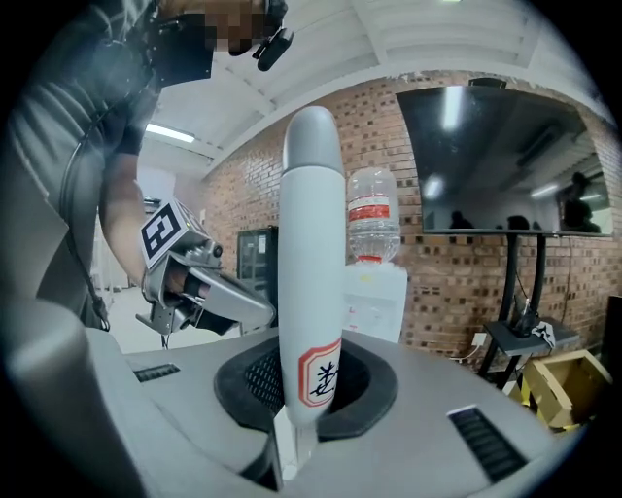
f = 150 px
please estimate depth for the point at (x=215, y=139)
225.4 cm.
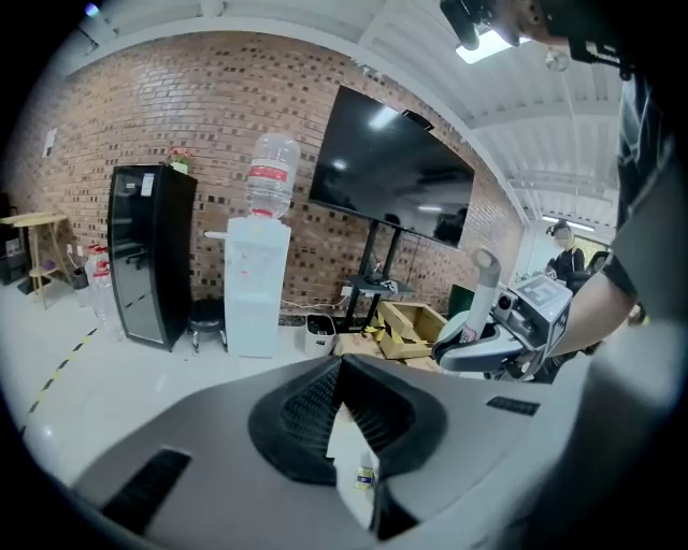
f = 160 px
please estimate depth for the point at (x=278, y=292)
87.4 cm.
